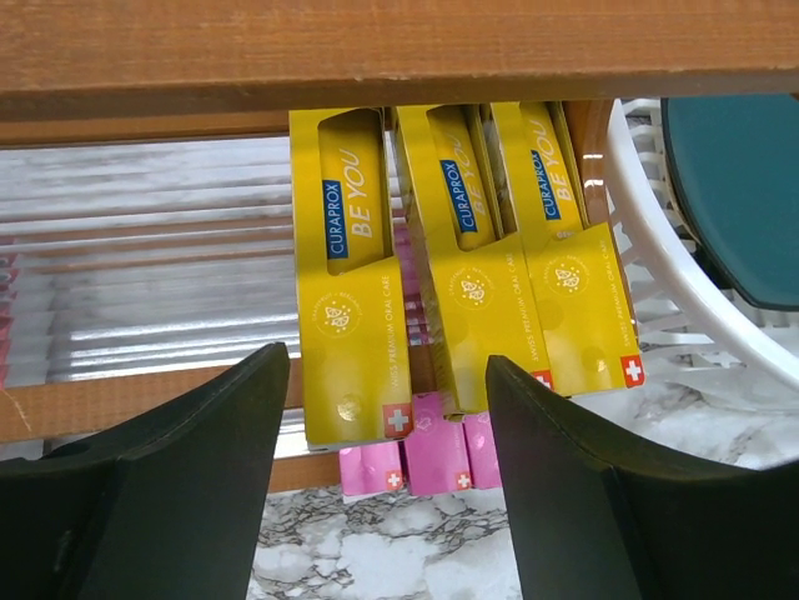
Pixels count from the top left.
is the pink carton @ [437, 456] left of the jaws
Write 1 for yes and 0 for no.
0
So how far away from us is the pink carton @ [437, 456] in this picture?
The depth of the pink carton @ [437, 456] is 11.3 inches.
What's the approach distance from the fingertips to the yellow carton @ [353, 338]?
Along where the gripper points, the separation between its tips and the yellow carton @ [353, 338] is 0.6 inches.
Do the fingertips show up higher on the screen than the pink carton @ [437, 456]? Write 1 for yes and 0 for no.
1.
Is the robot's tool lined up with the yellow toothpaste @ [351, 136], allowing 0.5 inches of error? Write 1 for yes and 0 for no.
0
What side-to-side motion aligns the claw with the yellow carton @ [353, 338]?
The left-right offset of the yellow carton @ [353, 338] with respect to the end effector is 0.4 inches left.
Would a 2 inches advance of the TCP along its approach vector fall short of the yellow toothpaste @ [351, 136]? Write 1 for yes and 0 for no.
1
